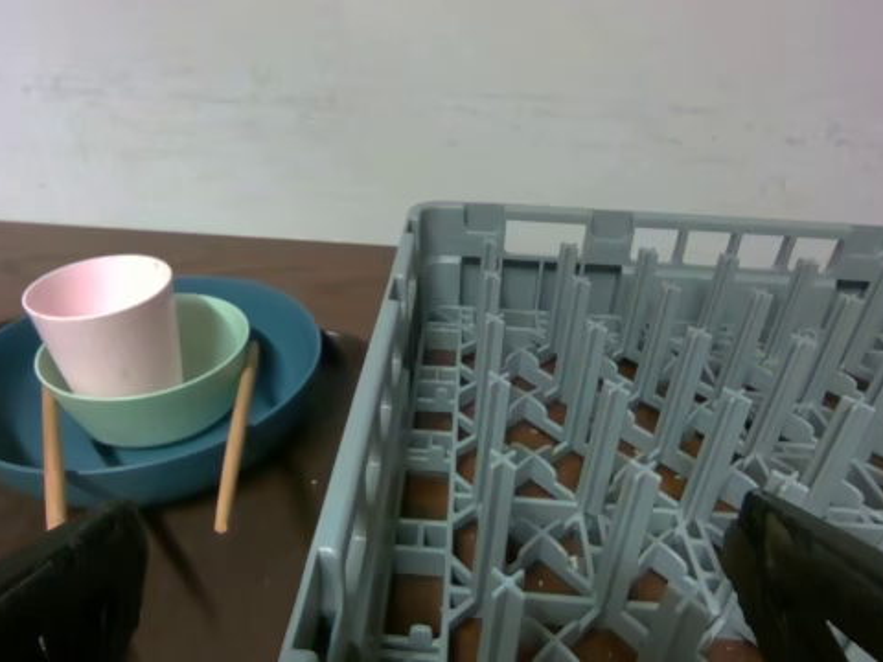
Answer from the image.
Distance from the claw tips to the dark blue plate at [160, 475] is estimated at 229 mm.
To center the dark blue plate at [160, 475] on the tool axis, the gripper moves 127 mm to the left and 109 mm down.
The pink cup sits 260 mm from the gripper's fingertips.
